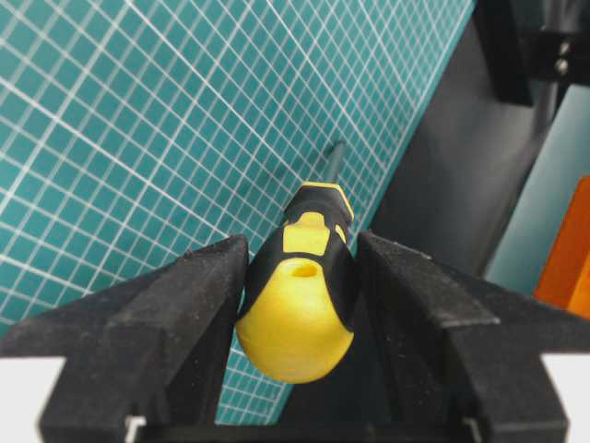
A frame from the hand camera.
### How far is the screwdriver located at x=304, y=287 from me, looking through this camera? Round it.
0.13 m

### How far is the point at x=149, y=117 from me, looking through this camera? Round it.
0.23 m

### How far is the point at x=206, y=379 from me, looking through this camera? Round it.
0.12 m

### How far is the point at x=544, y=404 from me, looking through this camera? Round it.
0.08 m

### How far is the point at x=516, y=208 from me, looking through this camera? Round it.
0.62 m

### How far is the point at x=130, y=149 from me, looking through this camera? Round it.
0.22 m

### Okay, the point at x=135, y=265 versus the point at x=233, y=242: which one's closer to the camera?
the point at x=233, y=242

